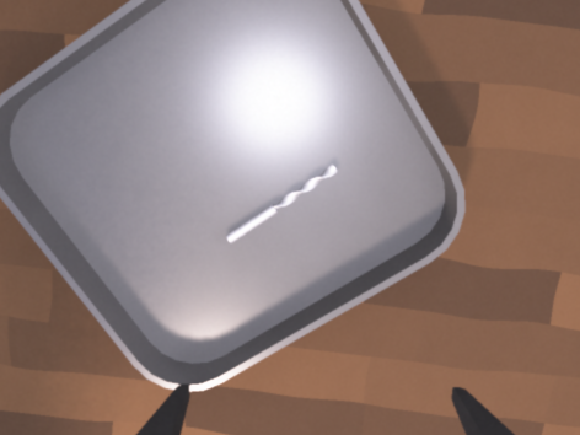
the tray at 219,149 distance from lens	33.3 centimetres
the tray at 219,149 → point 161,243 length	7.5 centimetres
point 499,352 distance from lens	37.3 centimetres
